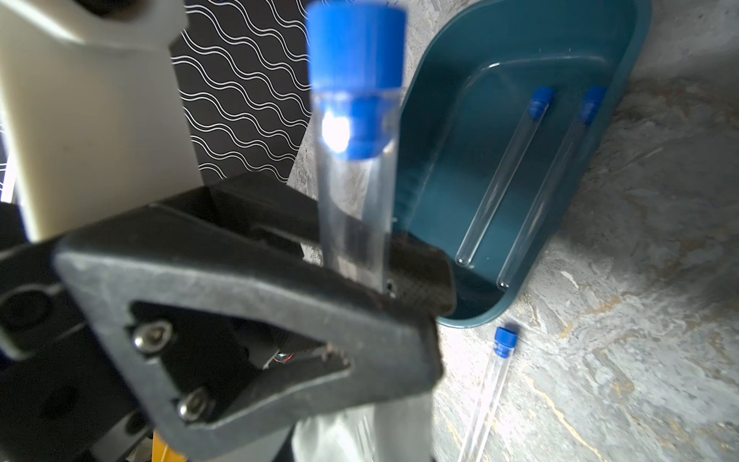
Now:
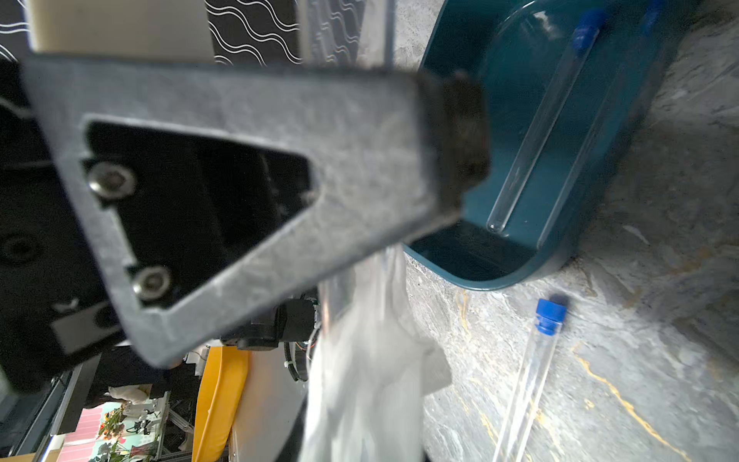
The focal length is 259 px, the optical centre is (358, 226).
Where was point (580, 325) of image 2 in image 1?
[527, 349]
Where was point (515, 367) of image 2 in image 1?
[476, 383]
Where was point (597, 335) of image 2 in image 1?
[539, 359]
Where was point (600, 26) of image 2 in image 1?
[549, 101]
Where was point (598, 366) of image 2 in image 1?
[539, 383]
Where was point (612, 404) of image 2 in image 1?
[549, 414]
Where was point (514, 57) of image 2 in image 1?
[481, 110]
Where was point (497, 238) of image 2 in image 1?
[464, 269]
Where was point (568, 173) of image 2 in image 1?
[522, 221]
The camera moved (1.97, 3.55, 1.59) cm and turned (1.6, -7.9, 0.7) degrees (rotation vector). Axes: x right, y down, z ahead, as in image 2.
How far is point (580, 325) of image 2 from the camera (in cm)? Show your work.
In image 1: (527, 349)
Lens distortion: small, but non-square pixels can throw off triangulation
Depth ≈ 16.6 cm
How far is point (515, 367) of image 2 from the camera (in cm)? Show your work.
In image 1: (476, 383)
Lens distortion: small, but non-square pixels can throw off triangulation
Depth ≈ 19.2 cm
